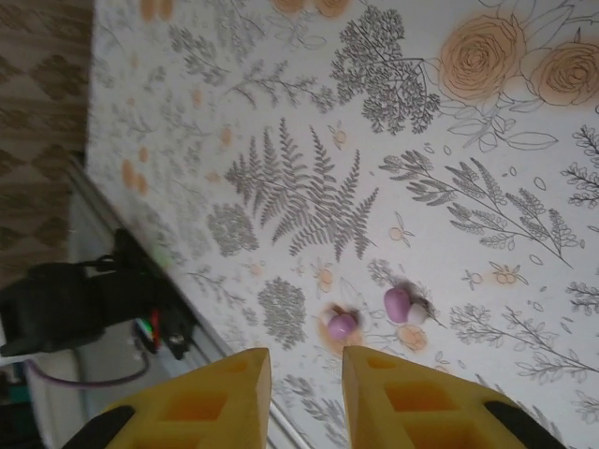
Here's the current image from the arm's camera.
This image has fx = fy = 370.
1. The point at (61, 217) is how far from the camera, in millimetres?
666
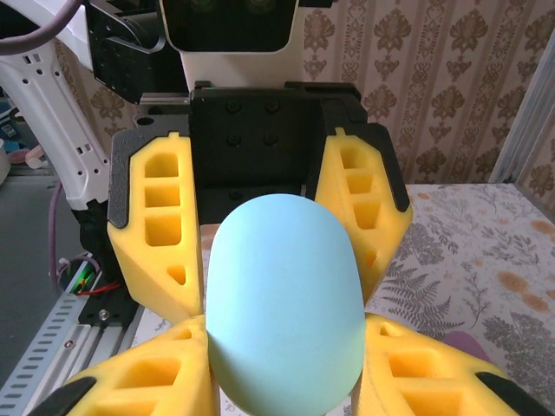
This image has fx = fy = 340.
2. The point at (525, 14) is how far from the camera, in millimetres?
609
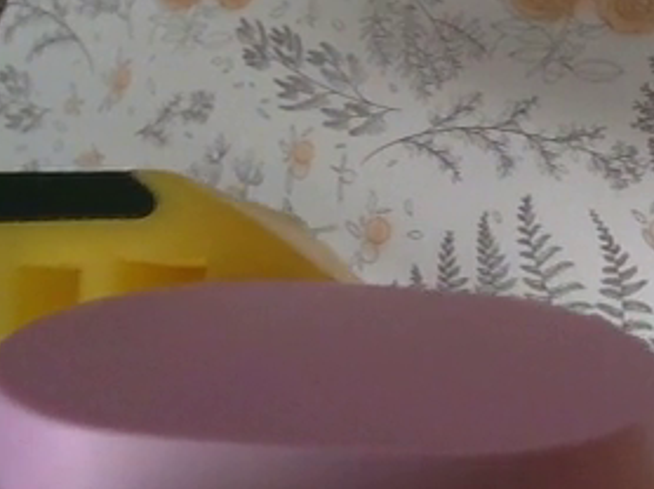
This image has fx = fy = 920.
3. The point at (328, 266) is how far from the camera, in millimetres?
117
